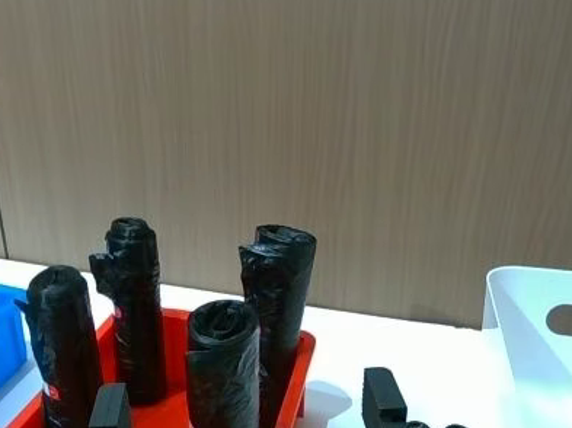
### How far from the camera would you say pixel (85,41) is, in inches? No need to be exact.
24 in

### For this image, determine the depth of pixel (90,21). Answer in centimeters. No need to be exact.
59 cm

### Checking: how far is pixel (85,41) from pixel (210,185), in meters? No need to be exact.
0.21 m

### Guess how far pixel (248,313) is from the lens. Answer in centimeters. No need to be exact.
32 cm

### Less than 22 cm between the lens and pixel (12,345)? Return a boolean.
False

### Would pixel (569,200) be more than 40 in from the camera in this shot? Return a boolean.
False

